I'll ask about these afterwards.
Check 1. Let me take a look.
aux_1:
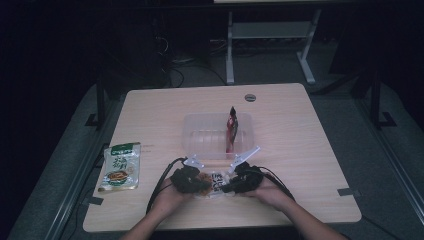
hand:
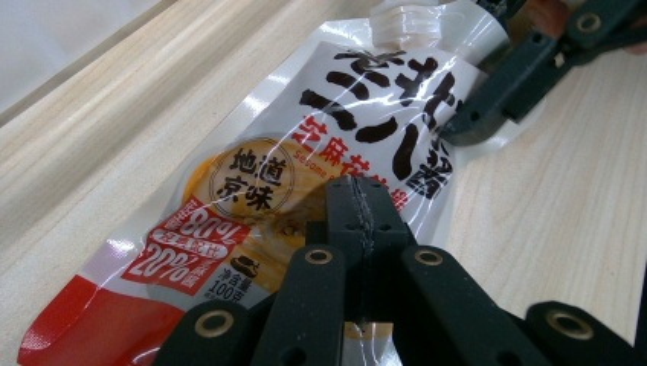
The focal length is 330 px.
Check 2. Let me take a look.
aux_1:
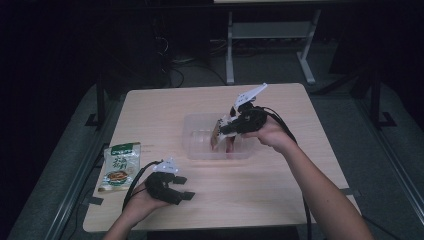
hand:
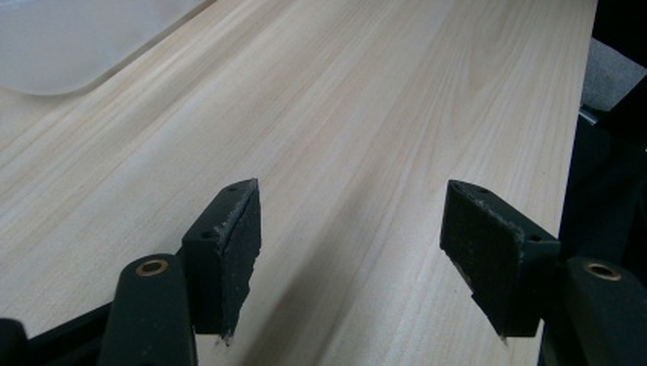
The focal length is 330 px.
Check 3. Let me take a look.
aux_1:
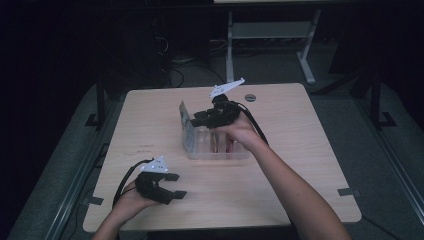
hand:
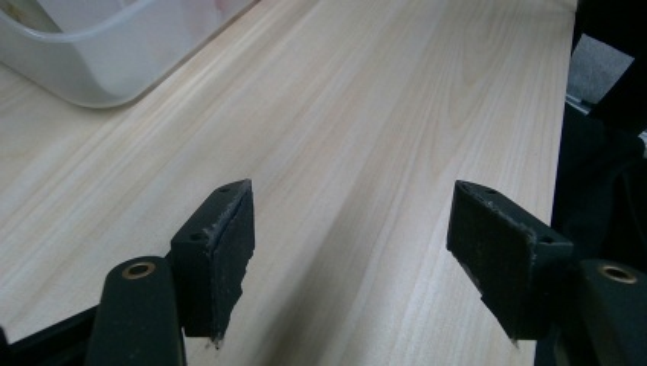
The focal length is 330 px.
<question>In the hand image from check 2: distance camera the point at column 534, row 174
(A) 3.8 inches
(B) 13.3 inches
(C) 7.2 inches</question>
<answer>(C) 7.2 inches</answer>
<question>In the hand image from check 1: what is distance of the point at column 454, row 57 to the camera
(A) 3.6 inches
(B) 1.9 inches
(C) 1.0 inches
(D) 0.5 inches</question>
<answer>(A) 3.6 inches</answer>
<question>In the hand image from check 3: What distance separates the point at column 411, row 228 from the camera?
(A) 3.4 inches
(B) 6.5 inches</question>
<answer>(B) 6.5 inches</answer>
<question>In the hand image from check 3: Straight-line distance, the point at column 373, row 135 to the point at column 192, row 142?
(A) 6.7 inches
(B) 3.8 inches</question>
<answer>(B) 3.8 inches</answer>
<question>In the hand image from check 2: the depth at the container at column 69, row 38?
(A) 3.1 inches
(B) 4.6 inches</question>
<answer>(B) 4.6 inches</answer>
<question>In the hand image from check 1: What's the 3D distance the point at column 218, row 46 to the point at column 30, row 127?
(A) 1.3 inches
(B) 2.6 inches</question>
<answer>(B) 2.6 inches</answer>
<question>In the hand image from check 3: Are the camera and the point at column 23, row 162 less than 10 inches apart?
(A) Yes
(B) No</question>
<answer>(A) Yes</answer>
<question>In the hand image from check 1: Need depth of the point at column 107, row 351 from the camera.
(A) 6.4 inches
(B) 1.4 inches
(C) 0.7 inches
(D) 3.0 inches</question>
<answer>(D) 3.0 inches</answer>
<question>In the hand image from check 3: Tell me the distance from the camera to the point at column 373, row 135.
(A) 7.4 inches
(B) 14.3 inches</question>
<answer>(A) 7.4 inches</answer>
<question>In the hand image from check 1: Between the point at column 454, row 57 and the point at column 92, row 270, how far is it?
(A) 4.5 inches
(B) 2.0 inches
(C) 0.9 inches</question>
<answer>(A) 4.5 inches</answer>
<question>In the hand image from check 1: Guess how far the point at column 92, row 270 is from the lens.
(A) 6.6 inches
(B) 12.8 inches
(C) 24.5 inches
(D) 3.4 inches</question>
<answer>(D) 3.4 inches</answer>
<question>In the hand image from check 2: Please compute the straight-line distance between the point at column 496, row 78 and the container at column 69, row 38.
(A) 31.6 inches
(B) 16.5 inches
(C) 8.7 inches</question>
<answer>(C) 8.7 inches</answer>
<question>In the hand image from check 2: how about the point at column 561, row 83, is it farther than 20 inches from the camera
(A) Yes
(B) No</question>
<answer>(B) No</answer>
